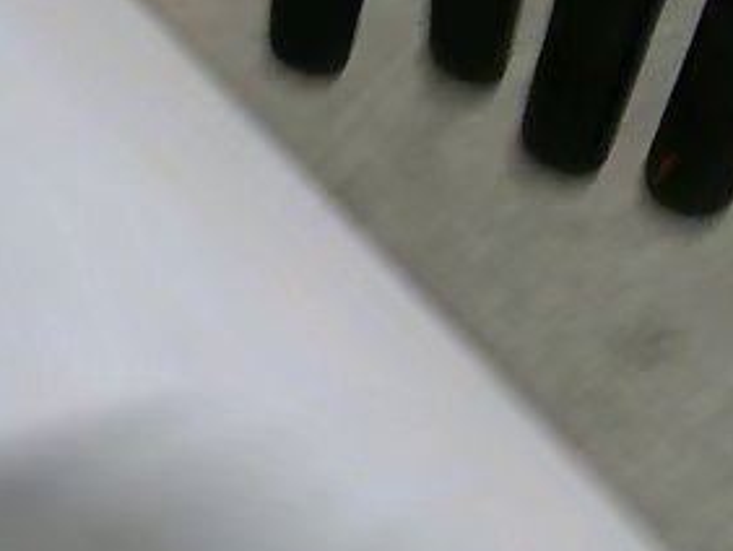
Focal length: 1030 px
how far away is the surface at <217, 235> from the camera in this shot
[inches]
18.6 in.
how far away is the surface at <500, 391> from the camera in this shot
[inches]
22.0 in.
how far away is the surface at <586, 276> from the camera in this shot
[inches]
21.3 in.
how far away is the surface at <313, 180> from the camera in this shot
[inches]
23.6 in.
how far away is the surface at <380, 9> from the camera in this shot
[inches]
22.9 in.
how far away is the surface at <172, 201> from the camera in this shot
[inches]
18.2 in.
